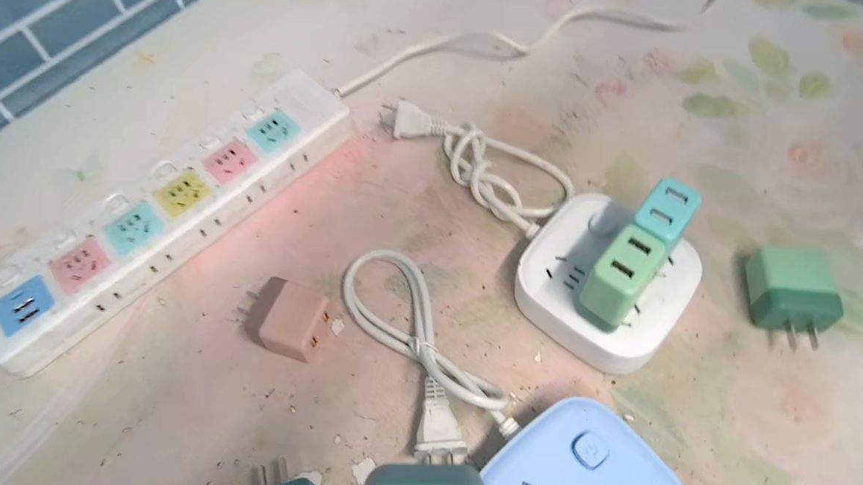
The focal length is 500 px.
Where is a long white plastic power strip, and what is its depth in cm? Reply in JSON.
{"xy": [54, 292], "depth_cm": 33.5}
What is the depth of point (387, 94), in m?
0.451
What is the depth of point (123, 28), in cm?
53.3
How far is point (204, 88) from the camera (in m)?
0.471
